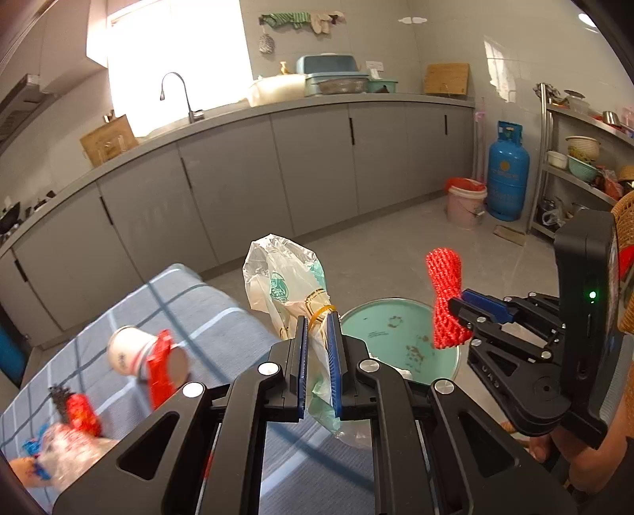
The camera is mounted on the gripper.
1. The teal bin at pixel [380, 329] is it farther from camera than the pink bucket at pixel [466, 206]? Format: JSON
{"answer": false}
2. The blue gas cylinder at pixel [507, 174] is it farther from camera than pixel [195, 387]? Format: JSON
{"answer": true}
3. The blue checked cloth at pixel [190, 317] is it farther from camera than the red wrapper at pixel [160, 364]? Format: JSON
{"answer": true}
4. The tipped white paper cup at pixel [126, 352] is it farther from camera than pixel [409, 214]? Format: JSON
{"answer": false}
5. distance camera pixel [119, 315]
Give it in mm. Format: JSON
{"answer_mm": 333}
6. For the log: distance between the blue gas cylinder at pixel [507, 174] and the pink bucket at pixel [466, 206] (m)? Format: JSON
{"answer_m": 0.417}
